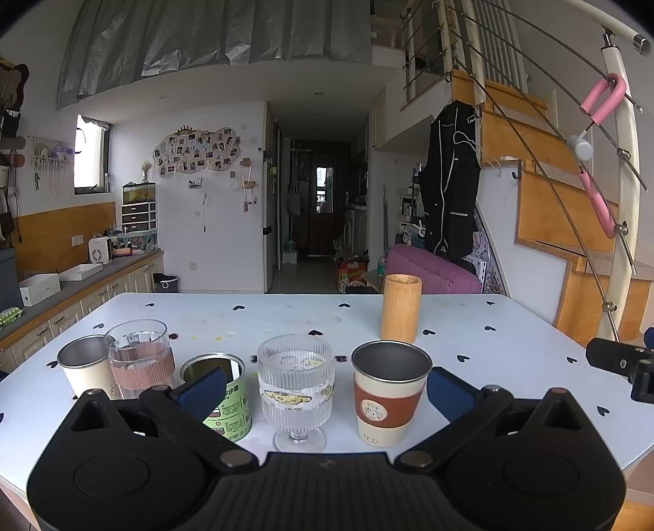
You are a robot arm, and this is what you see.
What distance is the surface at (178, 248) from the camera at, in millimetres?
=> 2825 millimetres
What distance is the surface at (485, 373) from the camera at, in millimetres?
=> 449 millimetres
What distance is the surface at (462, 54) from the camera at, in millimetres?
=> 1003 millimetres
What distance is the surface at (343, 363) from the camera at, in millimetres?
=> 492 millimetres
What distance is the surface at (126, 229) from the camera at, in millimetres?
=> 2510 millimetres
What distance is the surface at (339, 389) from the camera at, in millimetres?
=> 421 millimetres
